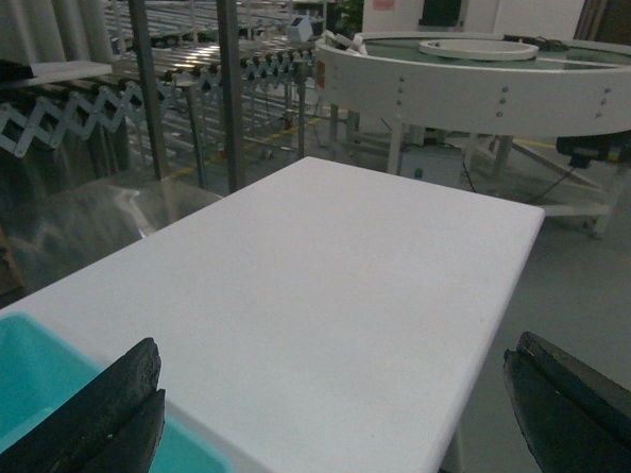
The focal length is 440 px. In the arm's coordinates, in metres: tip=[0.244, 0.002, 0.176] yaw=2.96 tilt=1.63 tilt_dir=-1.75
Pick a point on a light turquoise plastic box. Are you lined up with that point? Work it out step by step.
Light turquoise plastic box: pixel (13, 369)
Where the gripper would land, going straight down: below the picture
Error right in the picture ≈ -0.239 m
Error up in the picture ≈ 0.189 m
Picture right, in the arm's axes = (cos(yaw), sin(yaw)) = (cos(2.96), sin(2.96)) = (-0.984, 0.181)
Picture up, in the arm's axes = (-sin(yaw), cos(yaw)) = (-0.181, -0.984)
Move = error right · picture right + error up · picture up = -0.239 · (-0.984, 0.181) + 0.189 · (-0.181, -0.984) = (0.201, -0.229) m
Goal = tip + move = (0.244, 0.002) + (0.201, -0.229) = (0.445, -0.227) m
Distance to move = √(0.201² + (-0.229)²) = 0.305 m
Lined up (within 0.02 m)? 0.305 ≥ 0.02, so no
